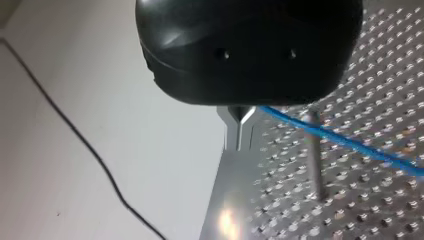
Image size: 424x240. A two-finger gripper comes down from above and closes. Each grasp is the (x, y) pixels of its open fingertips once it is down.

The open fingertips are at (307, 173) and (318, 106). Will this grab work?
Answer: Yes

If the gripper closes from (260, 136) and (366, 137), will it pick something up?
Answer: Yes

